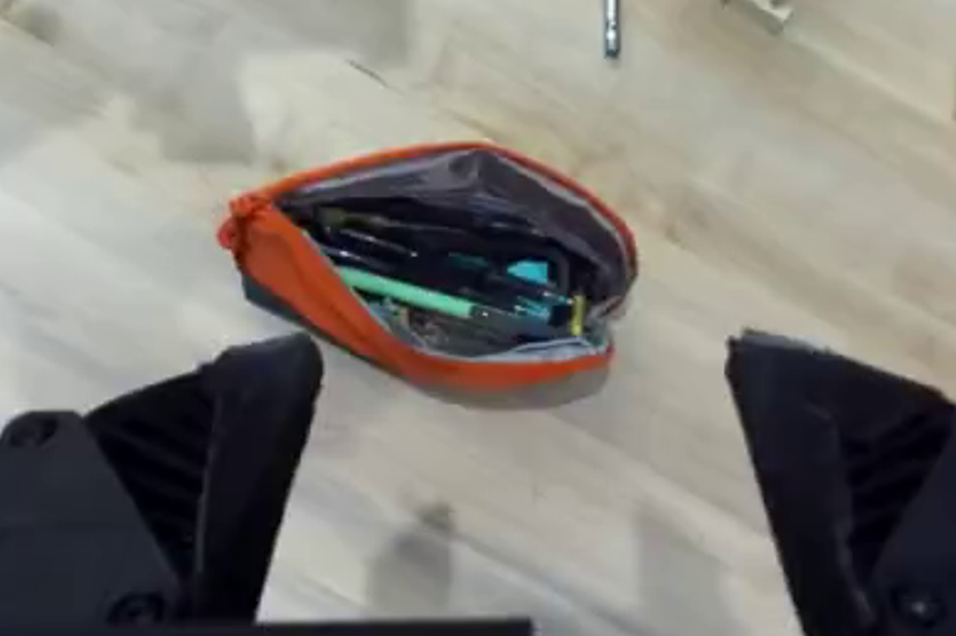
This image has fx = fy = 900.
Check the length of the bag located at (449, 210). I need it in mm. Number only.
209

Before I do anything, I need to know how wide the bag located at (449, 210) is. I need it in mm. Number only.
132

